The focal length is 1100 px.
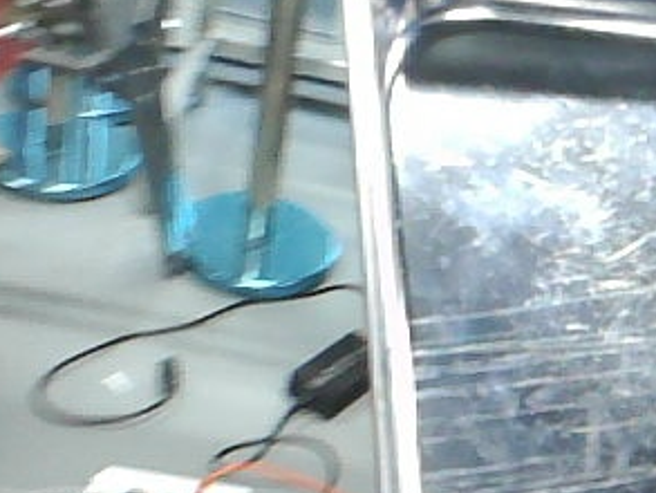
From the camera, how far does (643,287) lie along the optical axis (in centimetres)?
19.4

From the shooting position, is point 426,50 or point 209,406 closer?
point 426,50

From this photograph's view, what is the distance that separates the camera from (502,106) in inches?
7.82

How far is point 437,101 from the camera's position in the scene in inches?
7.66

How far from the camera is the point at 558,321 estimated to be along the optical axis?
186mm

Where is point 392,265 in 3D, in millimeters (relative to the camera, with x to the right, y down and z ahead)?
(8, 3, 143)

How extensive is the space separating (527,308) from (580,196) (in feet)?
0.09

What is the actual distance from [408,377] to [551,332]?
0.215ft

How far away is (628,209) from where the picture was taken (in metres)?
0.20

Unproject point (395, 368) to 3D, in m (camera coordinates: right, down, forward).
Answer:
(0.008, 0.014, 0.126)

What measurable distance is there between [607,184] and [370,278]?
74 mm

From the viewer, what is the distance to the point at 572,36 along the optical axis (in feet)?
0.69

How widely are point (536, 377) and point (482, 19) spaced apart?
0.222 feet

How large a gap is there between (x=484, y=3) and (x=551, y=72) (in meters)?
0.02

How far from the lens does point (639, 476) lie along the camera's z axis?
17.9 centimetres

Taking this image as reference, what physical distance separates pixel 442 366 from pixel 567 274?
0.03 m

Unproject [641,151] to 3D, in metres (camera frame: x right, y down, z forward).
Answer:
(0.058, -0.018, 0.204)

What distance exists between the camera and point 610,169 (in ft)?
0.66

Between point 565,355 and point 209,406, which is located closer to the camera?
point 565,355

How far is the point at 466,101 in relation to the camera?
0.644ft
